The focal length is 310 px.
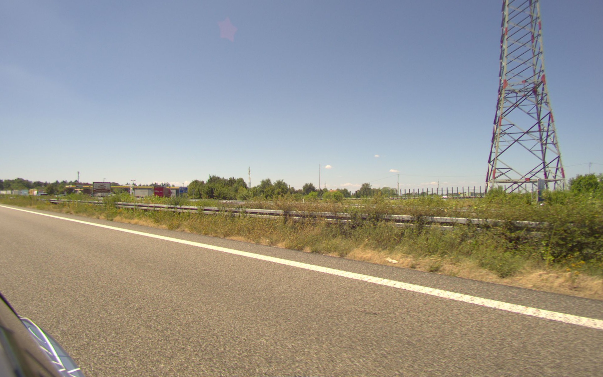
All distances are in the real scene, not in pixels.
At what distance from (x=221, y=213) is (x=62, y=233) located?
576 cm

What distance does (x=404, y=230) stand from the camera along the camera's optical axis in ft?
24.9

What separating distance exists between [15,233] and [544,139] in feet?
192

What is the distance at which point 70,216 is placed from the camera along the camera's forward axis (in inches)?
800

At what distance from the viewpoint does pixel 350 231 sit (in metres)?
8.27

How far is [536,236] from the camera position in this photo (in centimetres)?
600

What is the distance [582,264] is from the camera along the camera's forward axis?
180 inches

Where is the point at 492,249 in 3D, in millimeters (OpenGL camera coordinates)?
(3711, -1141, -5945)

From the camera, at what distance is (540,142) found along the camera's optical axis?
151 feet

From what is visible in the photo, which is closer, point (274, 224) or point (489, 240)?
point (489, 240)

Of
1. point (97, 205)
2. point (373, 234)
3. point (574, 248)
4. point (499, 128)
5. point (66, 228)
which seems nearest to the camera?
point (574, 248)

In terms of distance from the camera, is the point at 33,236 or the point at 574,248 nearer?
the point at 574,248

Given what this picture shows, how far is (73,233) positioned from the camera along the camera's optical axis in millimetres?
11225

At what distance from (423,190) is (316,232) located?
127 feet

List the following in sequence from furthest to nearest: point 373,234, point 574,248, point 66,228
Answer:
point 66,228 → point 373,234 → point 574,248

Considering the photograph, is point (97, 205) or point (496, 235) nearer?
point (496, 235)

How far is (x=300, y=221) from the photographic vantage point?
9.66 m

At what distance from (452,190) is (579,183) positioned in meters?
12.8

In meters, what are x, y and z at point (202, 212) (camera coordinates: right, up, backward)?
(-3.96, -1.02, -13.15)

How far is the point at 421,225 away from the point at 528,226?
2023 millimetres

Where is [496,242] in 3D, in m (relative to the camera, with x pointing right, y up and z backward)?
(3.92, -1.06, -6.15)

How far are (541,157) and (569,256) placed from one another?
194ft

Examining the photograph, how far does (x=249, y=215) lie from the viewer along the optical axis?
10920 millimetres
